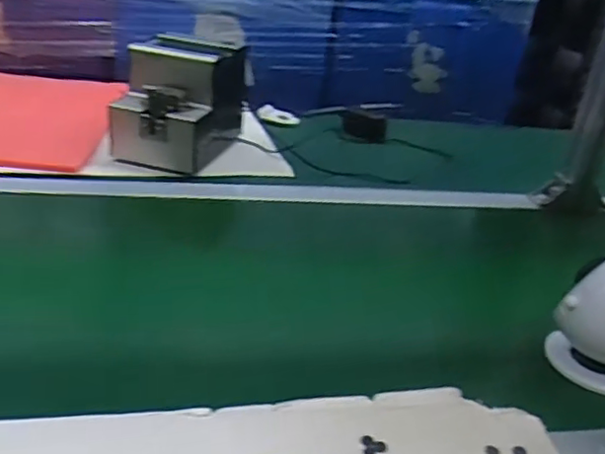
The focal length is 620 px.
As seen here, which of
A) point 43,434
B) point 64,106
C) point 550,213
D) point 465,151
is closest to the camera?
point 43,434

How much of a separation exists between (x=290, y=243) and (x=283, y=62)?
357 mm

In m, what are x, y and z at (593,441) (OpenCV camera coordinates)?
(0.290, 0.214, 0.617)

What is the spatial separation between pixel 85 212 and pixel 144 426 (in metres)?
0.861

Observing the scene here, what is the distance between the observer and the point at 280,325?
117.9 centimetres

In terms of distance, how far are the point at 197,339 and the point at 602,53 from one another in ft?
2.763

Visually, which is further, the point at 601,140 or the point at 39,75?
the point at 39,75

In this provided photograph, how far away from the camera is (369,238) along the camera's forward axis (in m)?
1.126

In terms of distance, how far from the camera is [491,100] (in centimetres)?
135.7

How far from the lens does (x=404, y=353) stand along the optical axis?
109.5 cm

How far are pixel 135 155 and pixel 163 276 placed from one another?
1.414ft

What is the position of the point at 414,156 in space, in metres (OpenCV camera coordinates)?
(0.189, -0.120, 1.052)

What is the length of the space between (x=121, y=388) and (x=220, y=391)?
197 mm

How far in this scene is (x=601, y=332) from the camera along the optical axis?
0.502 meters

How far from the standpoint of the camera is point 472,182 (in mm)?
1014

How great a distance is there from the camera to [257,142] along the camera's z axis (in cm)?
96.2

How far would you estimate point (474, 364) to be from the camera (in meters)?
1.022

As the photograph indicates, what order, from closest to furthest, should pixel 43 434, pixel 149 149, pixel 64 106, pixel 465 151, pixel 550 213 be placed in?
pixel 43 434, pixel 149 149, pixel 550 213, pixel 465 151, pixel 64 106

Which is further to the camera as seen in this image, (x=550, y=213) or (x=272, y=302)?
(x=272, y=302)

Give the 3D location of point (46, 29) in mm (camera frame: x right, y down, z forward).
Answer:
(-451, -349, 1095)

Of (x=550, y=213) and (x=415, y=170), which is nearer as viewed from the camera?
(x=550, y=213)

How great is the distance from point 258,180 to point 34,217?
21.57 inches

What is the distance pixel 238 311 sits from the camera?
119.8 cm
